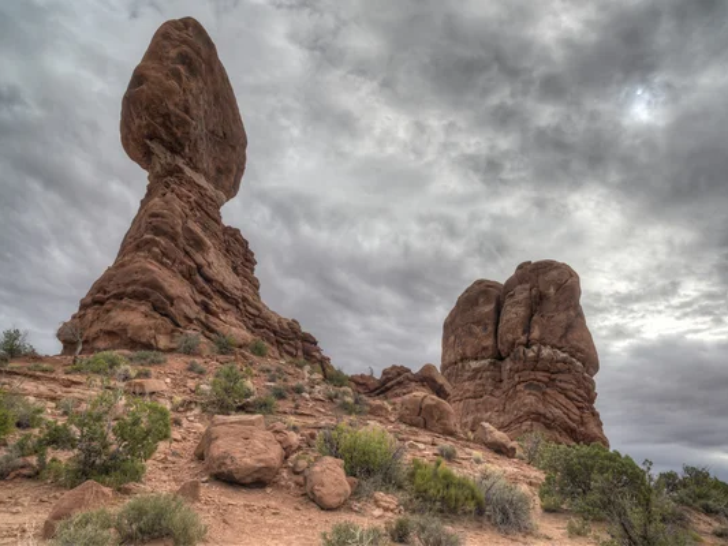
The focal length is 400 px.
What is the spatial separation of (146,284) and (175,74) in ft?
52.3

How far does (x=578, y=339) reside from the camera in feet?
113

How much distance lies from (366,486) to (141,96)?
28.1 metres

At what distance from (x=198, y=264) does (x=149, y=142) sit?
30.2 feet

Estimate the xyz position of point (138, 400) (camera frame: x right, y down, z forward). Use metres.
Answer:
(-3.83, 2.18, 6.93)

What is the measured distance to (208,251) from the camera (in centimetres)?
2635

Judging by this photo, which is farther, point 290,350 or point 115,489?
point 290,350

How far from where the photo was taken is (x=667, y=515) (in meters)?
9.01

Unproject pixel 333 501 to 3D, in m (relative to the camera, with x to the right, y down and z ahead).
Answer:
(-0.48, 3.74, 6.55)

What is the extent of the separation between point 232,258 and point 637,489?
26.9 meters

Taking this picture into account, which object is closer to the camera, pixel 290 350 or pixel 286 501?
pixel 286 501

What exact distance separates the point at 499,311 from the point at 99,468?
39.1m

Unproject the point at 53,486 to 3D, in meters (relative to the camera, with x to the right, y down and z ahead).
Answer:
(-4.41, 3.05, 5.83)

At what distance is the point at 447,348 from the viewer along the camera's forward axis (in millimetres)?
43608

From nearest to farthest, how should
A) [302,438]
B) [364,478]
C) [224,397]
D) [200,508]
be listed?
[200,508], [364,478], [302,438], [224,397]

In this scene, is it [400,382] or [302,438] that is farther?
[400,382]

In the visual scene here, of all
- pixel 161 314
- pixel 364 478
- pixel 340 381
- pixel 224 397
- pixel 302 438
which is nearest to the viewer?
pixel 364 478

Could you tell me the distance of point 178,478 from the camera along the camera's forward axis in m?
6.85

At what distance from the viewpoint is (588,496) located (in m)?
8.98

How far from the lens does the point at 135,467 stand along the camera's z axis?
6204 millimetres

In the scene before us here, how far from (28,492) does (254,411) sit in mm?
7029

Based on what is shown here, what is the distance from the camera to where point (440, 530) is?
558cm

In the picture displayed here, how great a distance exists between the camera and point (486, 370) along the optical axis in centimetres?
3818
